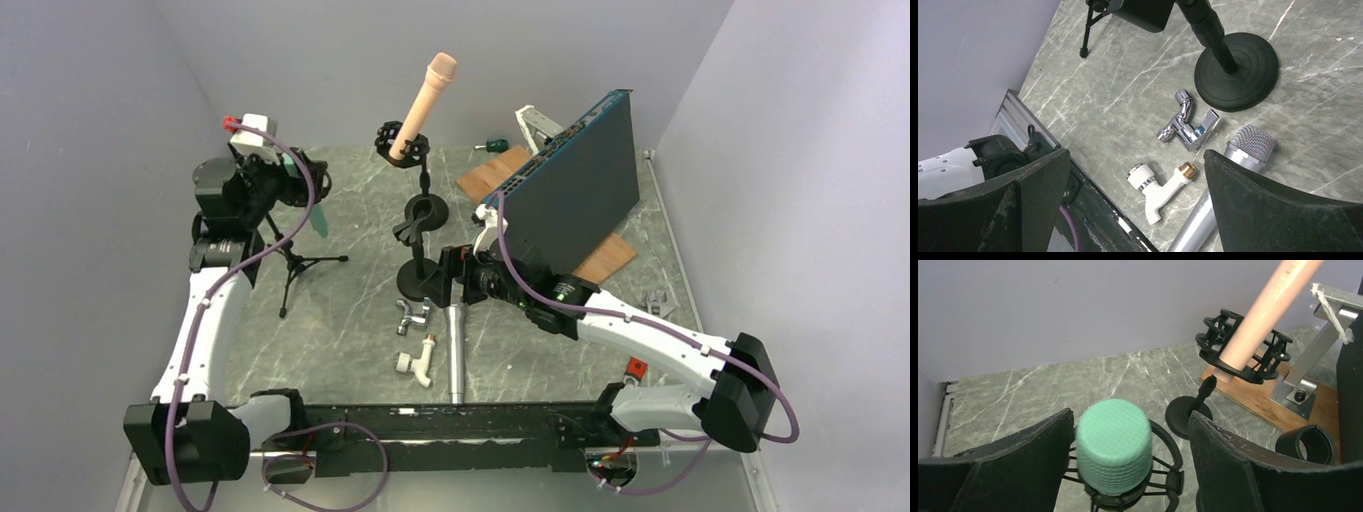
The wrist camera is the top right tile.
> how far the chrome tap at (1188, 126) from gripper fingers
About 18.4 centimetres from the chrome tap at (1188, 126).
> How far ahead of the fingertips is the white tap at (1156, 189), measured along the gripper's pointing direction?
Approximately 6.1 centimetres.
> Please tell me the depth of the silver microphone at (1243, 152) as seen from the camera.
25.6 centimetres from the camera.
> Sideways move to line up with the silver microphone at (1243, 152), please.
Maybe 11.7 centimetres right.
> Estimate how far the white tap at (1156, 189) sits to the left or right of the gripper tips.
2.4 centimetres right, roughly.
